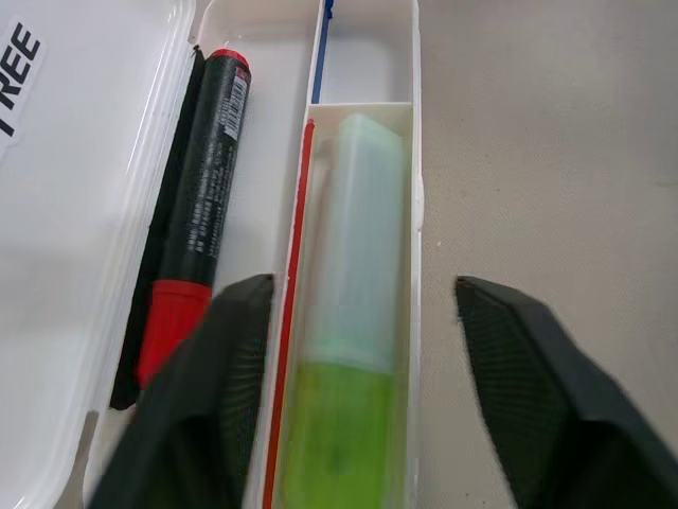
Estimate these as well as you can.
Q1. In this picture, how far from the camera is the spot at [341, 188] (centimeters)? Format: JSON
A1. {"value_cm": 12.8}

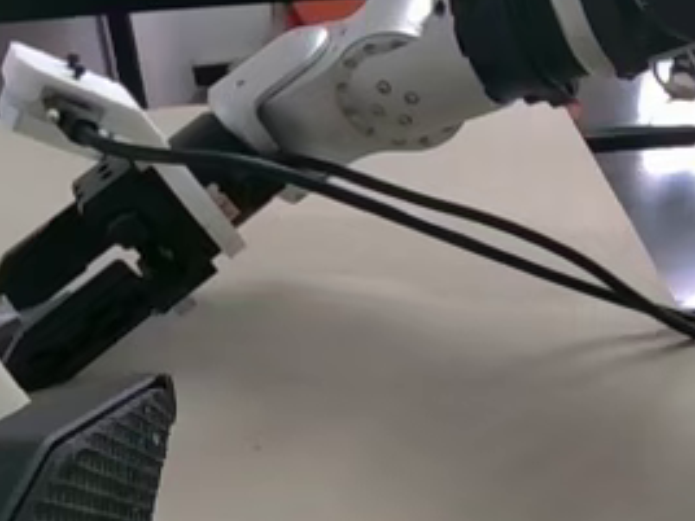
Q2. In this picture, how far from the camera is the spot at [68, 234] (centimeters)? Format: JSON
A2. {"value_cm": 42.2}

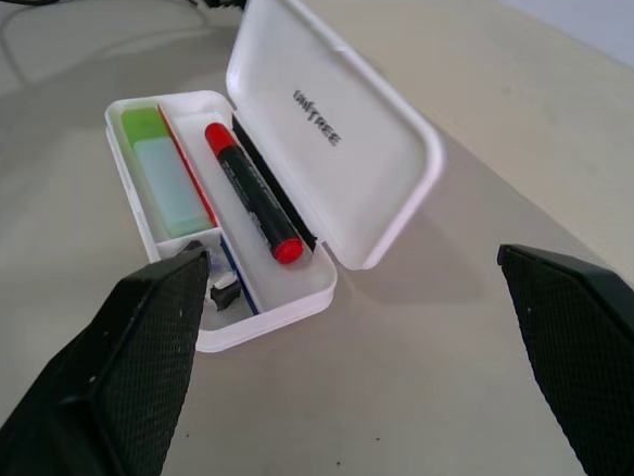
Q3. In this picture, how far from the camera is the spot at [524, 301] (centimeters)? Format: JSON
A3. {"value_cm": 9.1}

